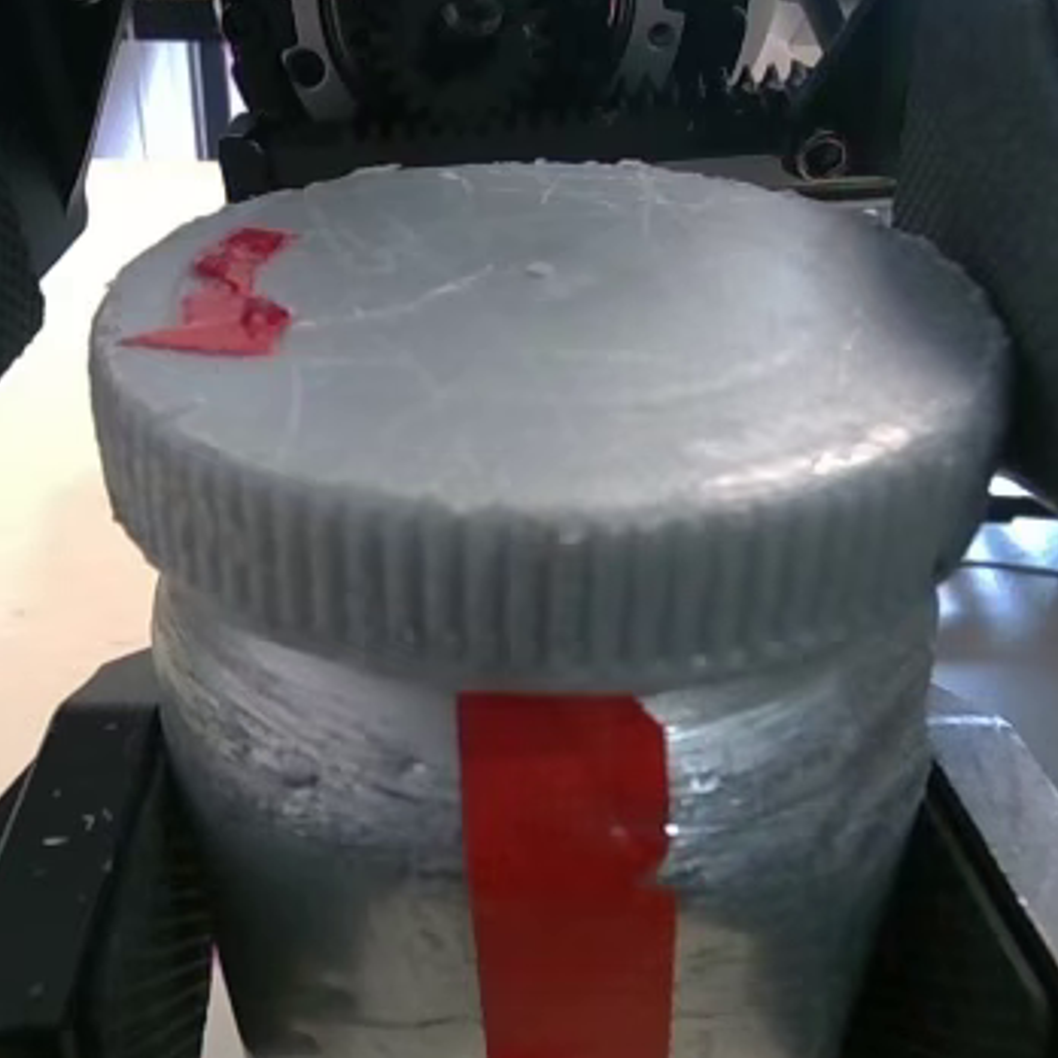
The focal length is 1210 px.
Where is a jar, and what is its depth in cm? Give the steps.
Location: (551, 1019)
Edge pixels: (171, 743), (925, 743)
Apparent span = 925 - 171 = 754 px
True span ≈ 4.2 cm
Depth = focal length · true span / apparent span = 1210 · 4.2 / 754 = 6.7 cm
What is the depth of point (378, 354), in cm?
6.1
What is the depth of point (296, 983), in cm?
7.0
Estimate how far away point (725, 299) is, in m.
0.065
